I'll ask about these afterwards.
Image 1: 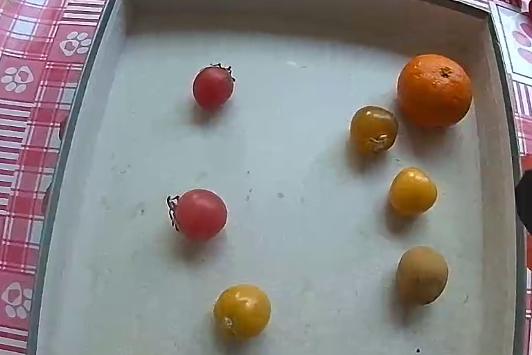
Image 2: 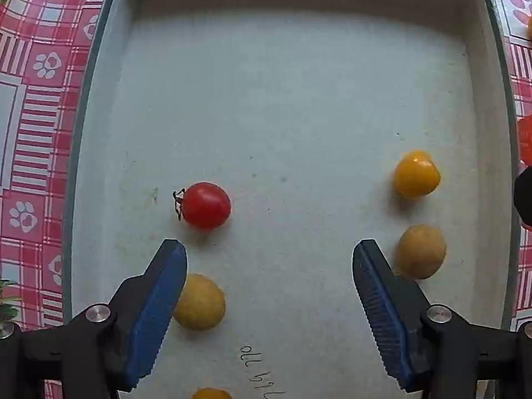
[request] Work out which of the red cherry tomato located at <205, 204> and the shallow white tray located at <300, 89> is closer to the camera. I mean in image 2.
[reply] the red cherry tomato
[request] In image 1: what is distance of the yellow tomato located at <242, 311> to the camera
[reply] around 17.3 cm
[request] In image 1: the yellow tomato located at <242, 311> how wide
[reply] around 2.4 cm
